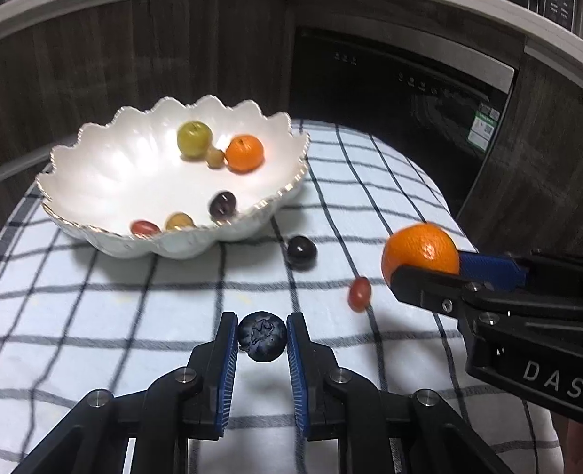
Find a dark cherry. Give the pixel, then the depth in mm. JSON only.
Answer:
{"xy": [302, 250], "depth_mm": 240}

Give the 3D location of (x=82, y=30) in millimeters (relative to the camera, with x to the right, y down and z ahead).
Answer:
(-433, -460, 378)

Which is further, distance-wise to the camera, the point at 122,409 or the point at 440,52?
the point at 440,52

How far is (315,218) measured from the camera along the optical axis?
0.302 metres

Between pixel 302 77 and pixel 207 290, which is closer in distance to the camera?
pixel 207 290

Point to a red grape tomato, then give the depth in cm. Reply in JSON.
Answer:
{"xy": [359, 293], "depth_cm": 21.9}

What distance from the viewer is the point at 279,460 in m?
0.133

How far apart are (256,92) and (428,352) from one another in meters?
0.818

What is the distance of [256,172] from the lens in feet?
1.096

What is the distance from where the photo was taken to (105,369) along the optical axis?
15.4 centimetres

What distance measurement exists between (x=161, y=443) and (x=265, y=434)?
0.125 meters

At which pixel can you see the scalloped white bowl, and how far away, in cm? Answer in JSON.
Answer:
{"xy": [96, 154], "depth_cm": 28.9}

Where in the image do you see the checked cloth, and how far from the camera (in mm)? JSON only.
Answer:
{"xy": [77, 304], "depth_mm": 185}

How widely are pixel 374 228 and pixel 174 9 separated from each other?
2.172ft

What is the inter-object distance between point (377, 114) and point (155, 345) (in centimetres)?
63.9

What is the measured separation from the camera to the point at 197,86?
2.184ft

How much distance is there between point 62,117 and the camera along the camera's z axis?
47.5 centimetres

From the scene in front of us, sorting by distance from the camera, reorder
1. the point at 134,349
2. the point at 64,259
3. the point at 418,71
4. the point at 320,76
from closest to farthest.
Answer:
the point at 134,349 → the point at 64,259 → the point at 418,71 → the point at 320,76

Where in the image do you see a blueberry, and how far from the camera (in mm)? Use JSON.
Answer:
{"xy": [262, 335], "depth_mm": 108}

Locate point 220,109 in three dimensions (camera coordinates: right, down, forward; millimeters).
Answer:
(-95, -178, 365)

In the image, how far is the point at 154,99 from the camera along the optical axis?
612mm

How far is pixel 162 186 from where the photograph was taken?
0.307m
